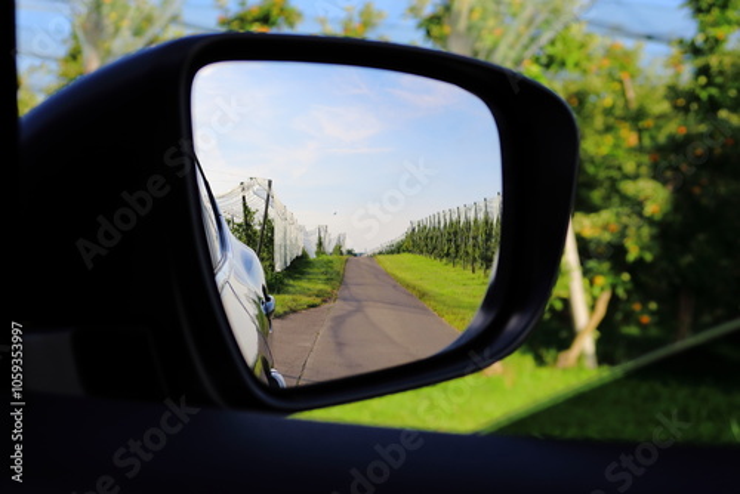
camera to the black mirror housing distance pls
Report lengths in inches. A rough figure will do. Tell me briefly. Maybe 25in.
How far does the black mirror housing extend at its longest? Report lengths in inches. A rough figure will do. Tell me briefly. It measures roughly 10in.
